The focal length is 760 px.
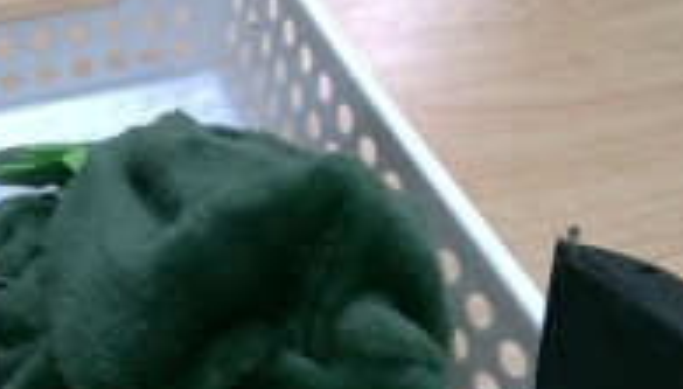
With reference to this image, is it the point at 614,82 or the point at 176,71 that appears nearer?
the point at 176,71

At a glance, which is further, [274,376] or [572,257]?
[274,376]

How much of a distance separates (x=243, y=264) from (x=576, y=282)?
65 mm

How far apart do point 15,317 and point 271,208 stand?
6.7cm

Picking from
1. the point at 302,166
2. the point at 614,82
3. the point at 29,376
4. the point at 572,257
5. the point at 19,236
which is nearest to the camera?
the point at 572,257

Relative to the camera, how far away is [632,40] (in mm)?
392

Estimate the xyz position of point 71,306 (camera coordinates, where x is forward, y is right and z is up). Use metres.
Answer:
(0.132, -0.049, -0.021)

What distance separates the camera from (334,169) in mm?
163

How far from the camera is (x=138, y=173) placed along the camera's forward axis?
16.1cm

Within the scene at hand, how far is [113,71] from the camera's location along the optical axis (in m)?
0.293

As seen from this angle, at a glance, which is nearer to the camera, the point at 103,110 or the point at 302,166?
the point at 302,166

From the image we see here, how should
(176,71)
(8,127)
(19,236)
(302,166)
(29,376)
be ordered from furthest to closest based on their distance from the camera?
1. (176,71)
2. (8,127)
3. (19,236)
4. (302,166)
5. (29,376)

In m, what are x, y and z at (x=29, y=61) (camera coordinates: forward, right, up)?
(0.271, -0.116, 0.051)

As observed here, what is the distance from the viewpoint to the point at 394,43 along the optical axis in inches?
14.05

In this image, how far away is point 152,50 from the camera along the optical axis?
29.5cm

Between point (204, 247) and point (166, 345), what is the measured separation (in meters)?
0.019

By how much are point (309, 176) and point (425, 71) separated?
0.202 m

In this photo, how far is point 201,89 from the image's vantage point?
0.308 metres

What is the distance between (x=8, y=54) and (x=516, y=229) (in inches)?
7.80

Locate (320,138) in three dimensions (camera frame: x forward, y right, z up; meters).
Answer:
(0.244, -0.008, 0.017)

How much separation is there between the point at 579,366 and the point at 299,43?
0.554ft

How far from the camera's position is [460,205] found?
19.4 centimetres

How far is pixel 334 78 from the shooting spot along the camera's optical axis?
0.230m
